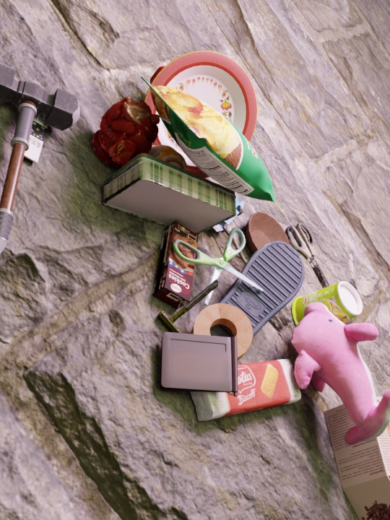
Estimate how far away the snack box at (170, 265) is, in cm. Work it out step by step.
Edge pixels: (182, 226), (170, 305)
Physical size across the line of sight ~ 13.2 cm
Size in pixels = sqrt((182 - 170)**2 + (305 - 226)**2) = 80 px
Focal length ~ 660 px
Distance from the camera = focal length * physical size / size in pixels = 660 * 13.2 / 80 = 108.9 cm
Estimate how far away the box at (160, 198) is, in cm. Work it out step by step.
Edge pixels: (112, 175), (233, 216)
Physical size across the line of sight ~ 20.9 cm
Size in pixels = sqrt((233 - 112)**2 + (216 - 175)**2) = 128 px
Distance from the camera = focal length * physical size / size in pixels = 660 * 20.9 / 128 = 107.8 cm
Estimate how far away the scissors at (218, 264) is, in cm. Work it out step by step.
Edge pixels: (173, 242), (264, 291)
Physical size across the line of sight ~ 17.0 cm
Size in pixels = sqrt((264 - 173)**2 + (291 - 242)**2) = 103 px
Distance from the camera = focal length * physical size / size in pixels = 660 * 17.0 / 103 = 108.9 cm
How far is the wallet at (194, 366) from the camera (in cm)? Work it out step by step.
Edge pixels: (160, 362), (237, 362)
Physical size across the line of sight ~ 11.3 cm
Size in pixels = 237 - 160 = 77 px
Distance from the camera = focal length * physical size / size in pixels = 660 * 11.3 / 77 = 96.9 cm
